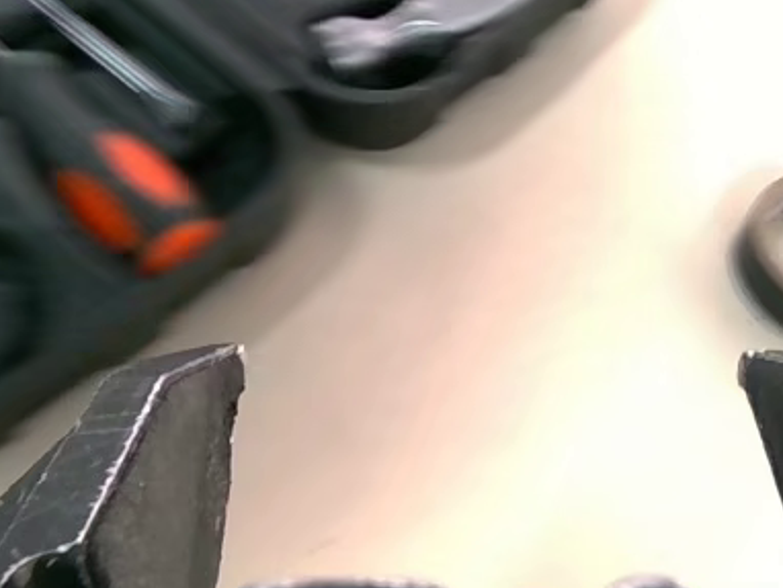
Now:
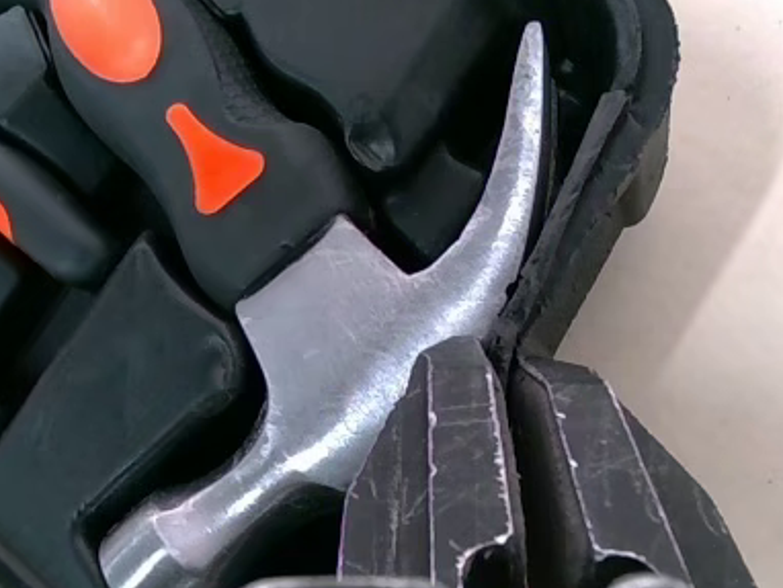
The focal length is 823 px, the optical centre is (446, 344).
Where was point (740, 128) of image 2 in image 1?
[595, 66]
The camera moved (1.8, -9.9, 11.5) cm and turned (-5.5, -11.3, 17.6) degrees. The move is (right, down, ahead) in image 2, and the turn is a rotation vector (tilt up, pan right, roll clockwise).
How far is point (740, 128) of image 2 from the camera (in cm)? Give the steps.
In image 1: (595, 66)
Lens distortion: small
Corrected for the turn = (595, 66) rotated by (5.5, 11.3, -17.6) degrees = (664, -102)
Parallax in y = -102 - 128 = -230 px
Pixels from centre = -102 - 344 = -446 px
Depth = (focal length * move down - pixels from centre * move ahead) / parallax = (823 * (-9.9) - (-446) * 11.5) / (-230) = (-8147.7 - (-5129)) / (-230) = -3018.7 / (-230) = 13.1 cm
